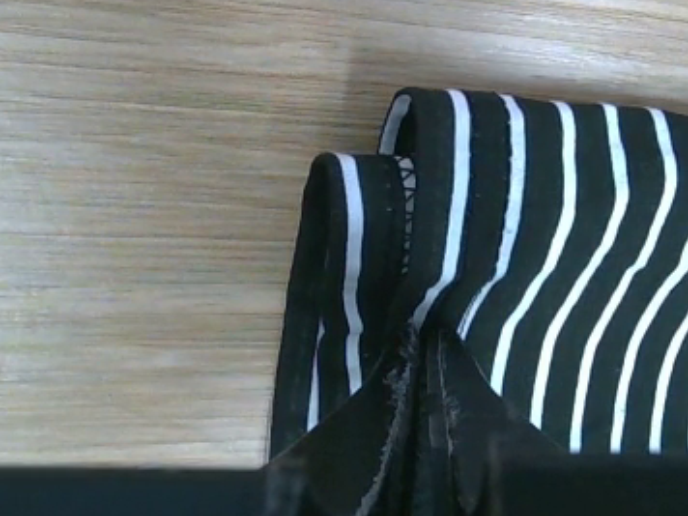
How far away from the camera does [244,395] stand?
0.506 ft

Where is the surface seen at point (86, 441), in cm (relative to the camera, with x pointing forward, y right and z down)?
(15.5, -4.9, 3.6)

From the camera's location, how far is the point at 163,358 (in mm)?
149

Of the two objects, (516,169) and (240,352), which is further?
(240,352)

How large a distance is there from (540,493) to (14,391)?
0.429 feet

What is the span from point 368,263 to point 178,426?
5.4cm

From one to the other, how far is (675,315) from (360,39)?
3.46 inches

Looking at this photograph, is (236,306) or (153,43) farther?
(236,306)

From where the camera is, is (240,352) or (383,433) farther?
(240,352)

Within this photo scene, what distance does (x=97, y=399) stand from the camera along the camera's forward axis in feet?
0.49

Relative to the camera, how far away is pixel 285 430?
5.96 inches

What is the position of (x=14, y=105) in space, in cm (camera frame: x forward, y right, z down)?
(12.8, -5.2, -2.4)

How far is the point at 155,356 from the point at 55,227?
0.03m

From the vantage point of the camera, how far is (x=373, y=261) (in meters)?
0.13

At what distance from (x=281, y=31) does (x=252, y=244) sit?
0.04 metres

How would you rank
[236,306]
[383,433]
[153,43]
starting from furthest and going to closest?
[236,306] → [153,43] → [383,433]

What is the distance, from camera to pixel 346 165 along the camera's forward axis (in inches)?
5.03

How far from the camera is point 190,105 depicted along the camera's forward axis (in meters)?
0.13

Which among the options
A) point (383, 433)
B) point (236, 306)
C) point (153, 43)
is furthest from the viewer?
point (236, 306)

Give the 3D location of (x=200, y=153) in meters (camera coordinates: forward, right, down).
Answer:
(0.134, -0.024, -0.018)

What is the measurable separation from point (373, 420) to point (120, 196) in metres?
0.07

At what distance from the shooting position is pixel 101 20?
124mm

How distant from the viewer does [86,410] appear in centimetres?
15.2
